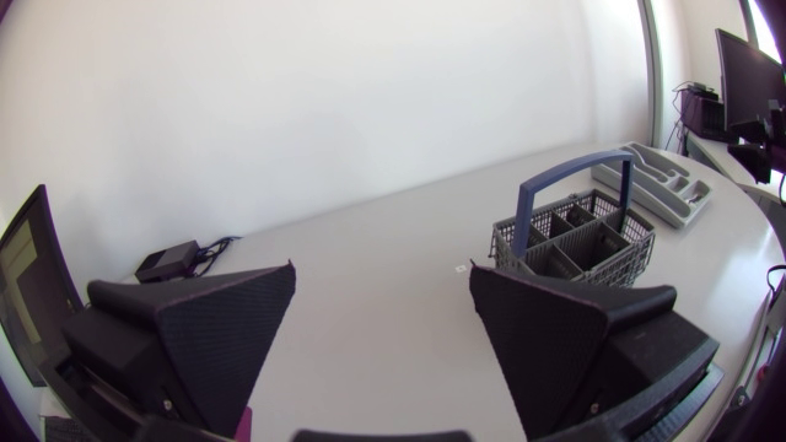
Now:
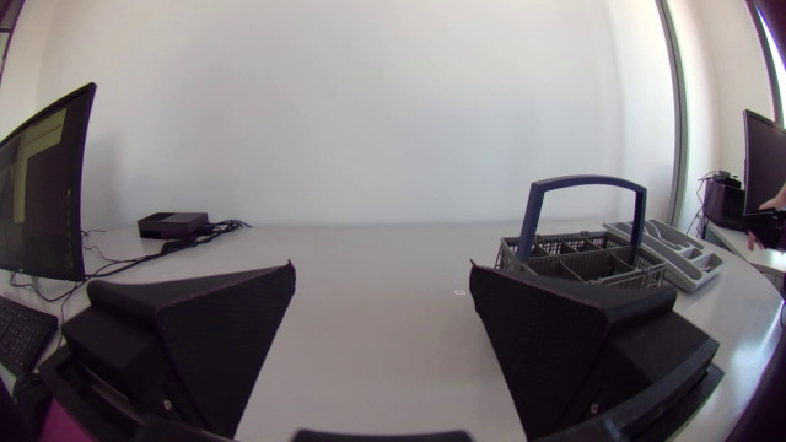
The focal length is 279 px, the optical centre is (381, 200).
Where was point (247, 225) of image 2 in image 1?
[238, 237]
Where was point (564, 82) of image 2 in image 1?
[523, 14]
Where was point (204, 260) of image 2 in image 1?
hidden
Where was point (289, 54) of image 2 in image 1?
[224, 56]
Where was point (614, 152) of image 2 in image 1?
[585, 80]
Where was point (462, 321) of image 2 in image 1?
[470, 302]
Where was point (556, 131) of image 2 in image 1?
[523, 66]
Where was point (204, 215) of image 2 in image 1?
[193, 243]
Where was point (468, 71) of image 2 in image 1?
[419, 24]
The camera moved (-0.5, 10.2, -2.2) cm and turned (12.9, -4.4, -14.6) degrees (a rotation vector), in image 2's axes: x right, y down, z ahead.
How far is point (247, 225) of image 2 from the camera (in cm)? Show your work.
Same point in image 1: (238, 237)
Lens distortion: too large to triangulate
Depth: about 80.9 cm
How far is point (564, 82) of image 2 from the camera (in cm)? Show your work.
Same point in image 1: (523, 14)
Lens distortion: too large to triangulate
Depth: about 73.0 cm
